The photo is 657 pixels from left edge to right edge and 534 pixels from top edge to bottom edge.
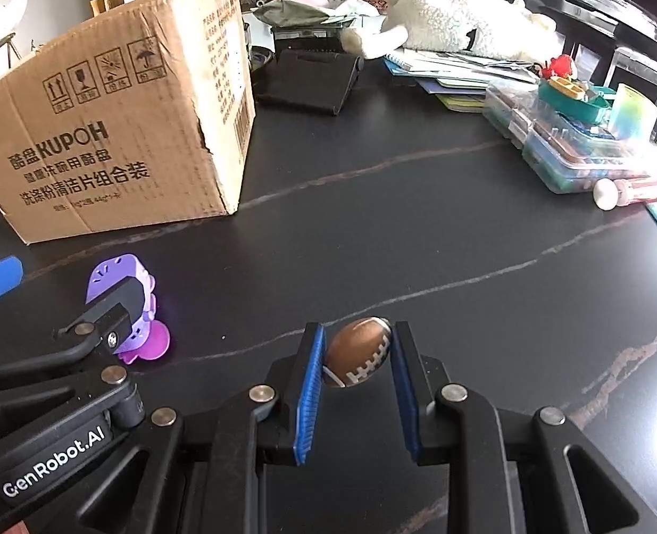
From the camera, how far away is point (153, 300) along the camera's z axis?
17.3 centimetres

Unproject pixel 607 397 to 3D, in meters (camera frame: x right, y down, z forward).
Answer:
(0.157, 0.080, 0.125)

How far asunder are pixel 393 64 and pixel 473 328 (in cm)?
32.8

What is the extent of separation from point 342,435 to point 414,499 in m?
0.046

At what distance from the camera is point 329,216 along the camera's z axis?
0.716 ft

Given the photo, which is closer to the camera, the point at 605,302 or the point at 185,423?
the point at 185,423

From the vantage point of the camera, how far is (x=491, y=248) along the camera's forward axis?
0.639ft

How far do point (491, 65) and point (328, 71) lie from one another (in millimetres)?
214

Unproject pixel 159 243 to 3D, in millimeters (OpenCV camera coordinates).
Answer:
(-122, -15, 212)

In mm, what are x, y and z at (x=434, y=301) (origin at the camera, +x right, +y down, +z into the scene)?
(59, 20, 176)

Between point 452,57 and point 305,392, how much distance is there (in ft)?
1.407

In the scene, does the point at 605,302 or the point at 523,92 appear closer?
the point at 605,302

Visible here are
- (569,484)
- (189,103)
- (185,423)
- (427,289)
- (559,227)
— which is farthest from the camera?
(559,227)

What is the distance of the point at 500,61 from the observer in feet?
1.033

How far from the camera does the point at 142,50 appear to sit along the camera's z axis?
0.114m

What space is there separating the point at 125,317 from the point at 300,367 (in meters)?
0.070

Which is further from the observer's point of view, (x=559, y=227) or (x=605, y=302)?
(x=559, y=227)

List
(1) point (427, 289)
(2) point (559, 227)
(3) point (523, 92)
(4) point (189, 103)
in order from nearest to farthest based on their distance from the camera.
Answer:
(4) point (189, 103), (1) point (427, 289), (2) point (559, 227), (3) point (523, 92)

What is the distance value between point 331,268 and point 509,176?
17.3 centimetres

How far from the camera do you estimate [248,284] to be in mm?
189

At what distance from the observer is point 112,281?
0.527 ft

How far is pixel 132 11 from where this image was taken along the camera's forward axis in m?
0.096

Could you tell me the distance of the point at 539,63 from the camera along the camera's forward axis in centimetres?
31.7
